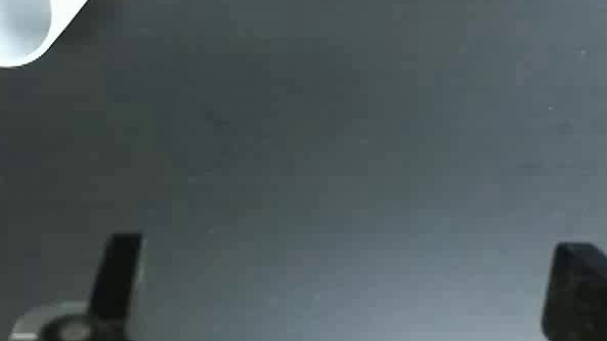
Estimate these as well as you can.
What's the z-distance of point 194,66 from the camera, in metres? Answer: approximately 0.608 m
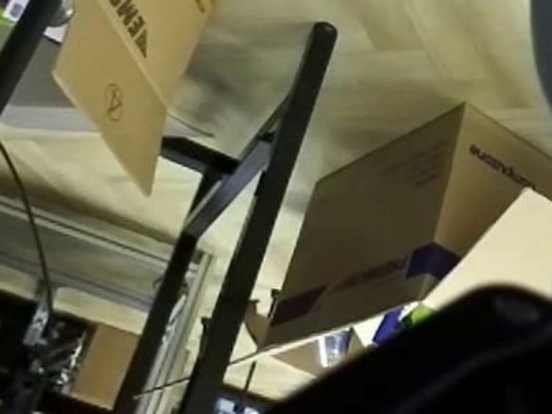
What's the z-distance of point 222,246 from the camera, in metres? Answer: approximately 2.552 m
